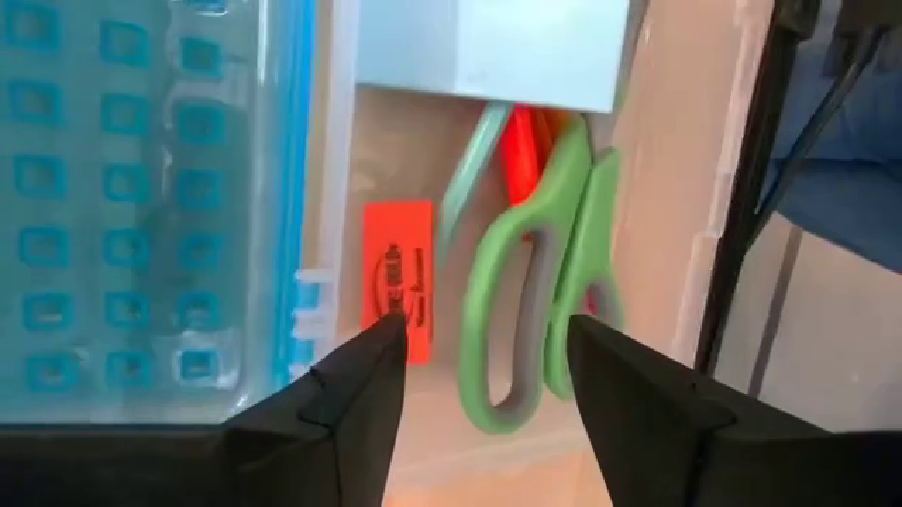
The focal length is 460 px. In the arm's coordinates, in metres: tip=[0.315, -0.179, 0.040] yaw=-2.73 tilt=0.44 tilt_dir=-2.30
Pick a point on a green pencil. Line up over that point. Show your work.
Green pencil: at (472, 175)
Where the gripper would land: (421, 287)
Offset right in the picture ~ 0.011 m
Offset up in the picture ~ 0.039 m
Picture right, in the arm's axes = (cos(yaw), sin(yaw)) = (cos(-2.73), sin(-2.73)) = (-0.916, -0.400)
Picture up, in the arm's axes = (-sin(yaw), cos(yaw)) = (0.400, -0.916)
Move = offset right * picture right + offset up * picture up = 0.011 * (-0.916, -0.400) + 0.039 * (0.400, -0.916) = (0.006, -0.040) m
Target = tip + move = (0.315, -0.179) + (0.006, -0.040) = (0.321, -0.219) m
Distance to move = sqrt(0.006**2 + (-0.040)**2) = 0.040 m
Lined up before moving (within 0.02 m)? 0.040 >= 0.02, so no
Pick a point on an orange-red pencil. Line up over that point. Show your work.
Orange-red pencil: at (522, 141)
Where the gripper would land: (421, 287)
Offset right in the picture ~ 0.028 m
Offset up in the picture ~ 0.049 m
Picture right, in the arm's axes = (cos(yaw), sin(yaw)) = (cos(-2.73), sin(-2.73)) = (-0.916, -0.400)
Picture up, in the arm's axes = (-sin(yaw), cos(yaw)) = (0.400, -0.916)
Move = offset right * picture right + offset up * picture up = 0.028 * (-0.916, -0.400) + 0.049 * (0.400, -0.916) = (-0.006, -0.056) m
Target = tip + move = (0.315, -0.179) + (-0.006, -0.056) = (0.309, -0.235) m
Distance to move = sqrt((-0.006)**2 + (-0.056)**2) = 0.056 m
Lined up before moving (within 0.02 m)? 0.056 >= 0.02, so no
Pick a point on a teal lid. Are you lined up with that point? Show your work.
Teal lid: at (128, 211)
Where the gripper would land: (421, 287)
Offset right in the picture ~ -0.083 m
Offset up in the picture ~ 0.030 m
Picture right, in the arm's axes = (cos(yaw), sin(yaw)) = (cos(-2.73), sin(-2.73)) = (-0.916, -0.400)
Picture up, in the arm's axes = (-sin(yaw), cos(yaw)) = (0.400, -0.916)
Move = offset right * picture right + offset up * picture up = -0.083 * (-0.916, -0.400) + 0.030 * (0.400, -0.916) = (0.088, 0.006) m
Target = tip + move = (0.315, -0.179) + (0.088, 0.006) = (0.403, -0.173) m
Distance to move = sqrt(0.088**2 + 0.006**2) = 0.088 m
Lined up (within 0.02 m)? 0.088 >= 0.02, so no
